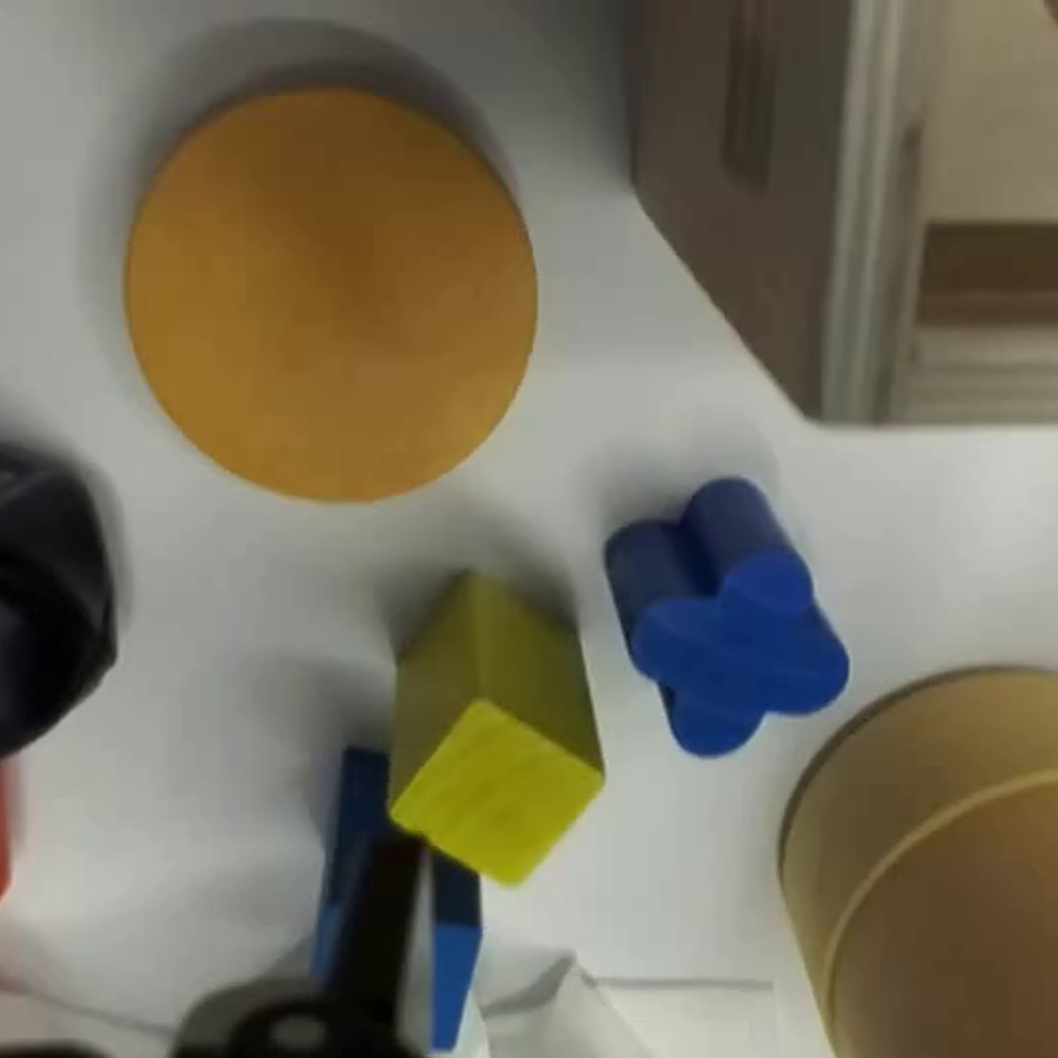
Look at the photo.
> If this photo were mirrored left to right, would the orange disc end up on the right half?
Yes
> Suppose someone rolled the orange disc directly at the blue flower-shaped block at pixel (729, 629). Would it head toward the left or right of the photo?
Right
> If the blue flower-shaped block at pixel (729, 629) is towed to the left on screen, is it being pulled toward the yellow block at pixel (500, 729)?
Yes
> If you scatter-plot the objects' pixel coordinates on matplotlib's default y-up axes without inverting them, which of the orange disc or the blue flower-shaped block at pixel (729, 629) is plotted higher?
The blue flower-shaped block
